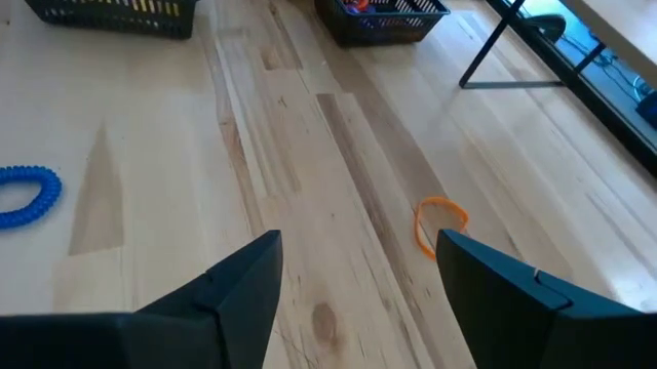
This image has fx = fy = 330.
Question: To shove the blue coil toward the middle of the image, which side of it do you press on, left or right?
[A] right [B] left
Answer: [B]

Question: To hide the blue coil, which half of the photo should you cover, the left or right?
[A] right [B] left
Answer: [B]

